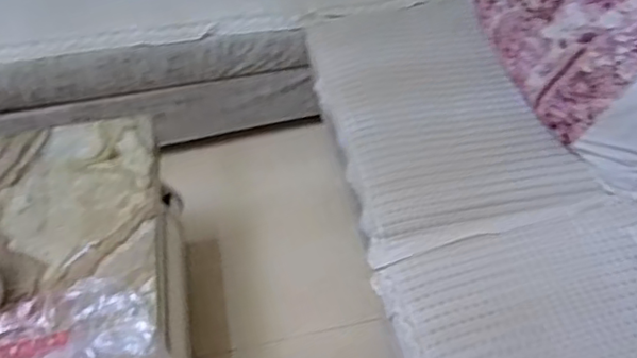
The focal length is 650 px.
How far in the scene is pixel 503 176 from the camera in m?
1.324

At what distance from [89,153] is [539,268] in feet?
2.837

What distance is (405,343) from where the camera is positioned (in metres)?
1.082

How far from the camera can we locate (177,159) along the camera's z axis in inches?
73.02

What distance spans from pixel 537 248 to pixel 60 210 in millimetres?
859

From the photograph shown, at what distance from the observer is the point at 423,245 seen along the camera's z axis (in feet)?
3.959

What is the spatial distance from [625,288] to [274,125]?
1.051 m

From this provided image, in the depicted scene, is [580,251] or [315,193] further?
[315,193]

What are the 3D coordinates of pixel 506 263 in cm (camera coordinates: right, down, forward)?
(34.6, 15.4, 117.3)

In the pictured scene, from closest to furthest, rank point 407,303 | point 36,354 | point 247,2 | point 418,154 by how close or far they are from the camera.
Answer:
point 36,354 → point 407,303 → point 418,154 → point 247,2

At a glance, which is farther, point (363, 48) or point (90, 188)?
point (363, 48)

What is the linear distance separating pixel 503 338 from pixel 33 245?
2.613 feet

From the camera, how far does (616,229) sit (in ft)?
3.882

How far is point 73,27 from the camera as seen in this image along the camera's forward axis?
5.496 feet

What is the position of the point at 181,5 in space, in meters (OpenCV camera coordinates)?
(-0.366, -0.474, 1.801)

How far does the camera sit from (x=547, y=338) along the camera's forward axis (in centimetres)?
106.6

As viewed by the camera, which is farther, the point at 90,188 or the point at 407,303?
the point at 90,188

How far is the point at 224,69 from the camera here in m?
1.697

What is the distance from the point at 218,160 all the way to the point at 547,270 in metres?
1.009

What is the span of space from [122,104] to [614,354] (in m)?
1.272

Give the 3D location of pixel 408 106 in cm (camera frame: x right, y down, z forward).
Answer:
(20.8, -16.5, 145.9)

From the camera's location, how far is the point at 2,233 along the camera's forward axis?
3.873 ft

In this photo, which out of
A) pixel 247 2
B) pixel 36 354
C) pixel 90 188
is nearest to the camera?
pixel 36 354
